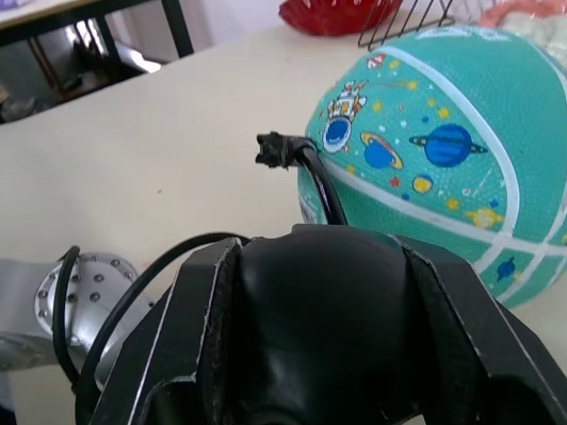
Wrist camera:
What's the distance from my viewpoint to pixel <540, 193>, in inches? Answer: 8.2 inches
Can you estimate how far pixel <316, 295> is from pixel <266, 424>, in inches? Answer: 0.9 inches
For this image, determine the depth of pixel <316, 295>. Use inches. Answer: 2.9 inches
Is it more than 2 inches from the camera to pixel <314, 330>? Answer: yes
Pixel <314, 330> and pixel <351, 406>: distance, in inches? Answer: 0.5 inches
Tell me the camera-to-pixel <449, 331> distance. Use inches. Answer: 2.6 inches
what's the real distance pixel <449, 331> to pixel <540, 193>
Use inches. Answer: 7.0 inches
